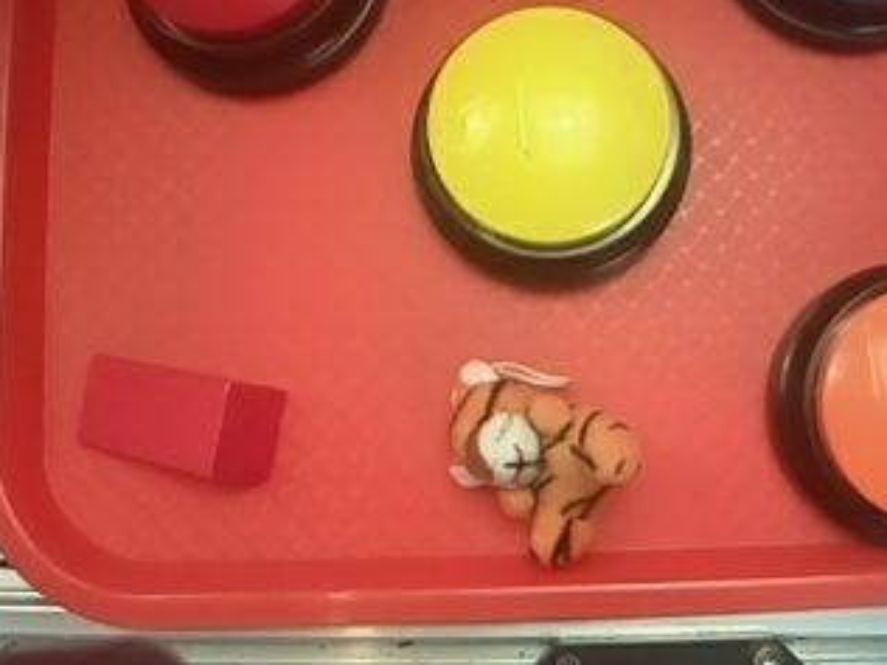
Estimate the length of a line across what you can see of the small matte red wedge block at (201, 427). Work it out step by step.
True size ~ 6.1 cm
Edges: (85, 403), (275, 443)
Apparent size = sqrt((275 - 85)**2 + (443 - 403)**2) = 194 px
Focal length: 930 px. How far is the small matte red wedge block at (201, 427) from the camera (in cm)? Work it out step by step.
Distance from the camera = focal length * true size / apparent size = 930 * 6.1 / 194 = 29.2 cm
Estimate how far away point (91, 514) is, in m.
0.294
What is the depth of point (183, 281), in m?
0.303
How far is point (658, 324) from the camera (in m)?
0.303
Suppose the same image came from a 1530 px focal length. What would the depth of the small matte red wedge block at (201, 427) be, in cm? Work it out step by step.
Distance from the camera = focal length * true size / apparent size = 1530 * 6.1 / 194 = 48.1 cm
